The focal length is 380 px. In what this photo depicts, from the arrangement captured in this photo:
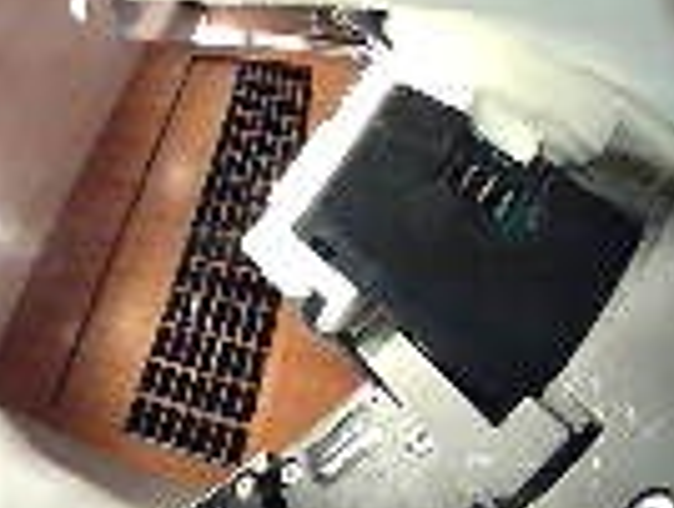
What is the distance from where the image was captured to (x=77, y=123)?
2.752m

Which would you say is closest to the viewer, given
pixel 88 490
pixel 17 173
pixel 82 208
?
pixel 88 490

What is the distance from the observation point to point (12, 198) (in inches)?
83.30

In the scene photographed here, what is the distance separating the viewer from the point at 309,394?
112.70 inches

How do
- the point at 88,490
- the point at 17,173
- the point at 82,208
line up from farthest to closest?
1. the point at 82,208
2. the point at 17,173
3. the point at 88,490

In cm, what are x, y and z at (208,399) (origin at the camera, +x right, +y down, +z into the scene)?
(-87.5, 111.0, 270.1)

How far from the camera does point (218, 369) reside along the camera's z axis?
9.181ft

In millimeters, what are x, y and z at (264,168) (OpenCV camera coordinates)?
(-637, -791, 3534)

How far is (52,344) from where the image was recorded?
236.0 centimetres

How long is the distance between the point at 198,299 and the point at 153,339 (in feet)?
1.610

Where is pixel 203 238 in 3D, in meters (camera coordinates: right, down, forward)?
(-1.093, -0.124, 3.128)

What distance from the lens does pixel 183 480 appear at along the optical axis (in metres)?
2.382

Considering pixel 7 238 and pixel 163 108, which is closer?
pixel 7 238

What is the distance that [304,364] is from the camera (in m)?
2.931

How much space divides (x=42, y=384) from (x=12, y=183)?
1627 mm

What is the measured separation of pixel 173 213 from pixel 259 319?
115.2 centimetres

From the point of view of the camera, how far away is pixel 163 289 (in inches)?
110.74

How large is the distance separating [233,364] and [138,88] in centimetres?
300.2

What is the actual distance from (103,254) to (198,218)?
0.890 metres

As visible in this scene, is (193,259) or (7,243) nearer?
(7,243)

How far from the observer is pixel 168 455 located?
241.0cm

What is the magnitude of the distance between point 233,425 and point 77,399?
120.0 cm

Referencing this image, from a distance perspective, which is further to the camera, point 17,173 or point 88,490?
point 17,173
